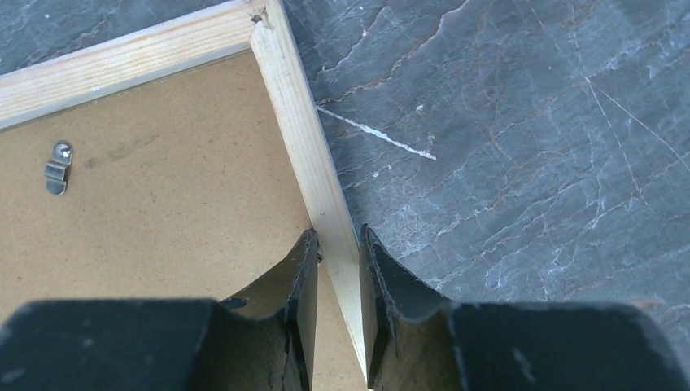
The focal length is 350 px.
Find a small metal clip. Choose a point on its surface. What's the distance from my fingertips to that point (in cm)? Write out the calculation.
Where the fingertips would meet: at (339, 236), depth ≈ 15.0 cm
Small metal clip: at (61, 159), depth ≈ 14.9 cm
Forward = object depth - fingertip depth = 14.9 - 15.0 = -0.1 cm
Right of the fingertips ≈ -11.9 cm
Down from the fingertips ≈ -3.3 cm
Distance = sqrt(forward^2 + right^2 + down^2) = sqrt((-0.1)^2 + (-11.9)^2 + (-3.3)^2) = 12.3 cm
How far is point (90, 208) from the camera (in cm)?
15.4
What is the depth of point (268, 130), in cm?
15.1
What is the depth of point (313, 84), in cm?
15.1
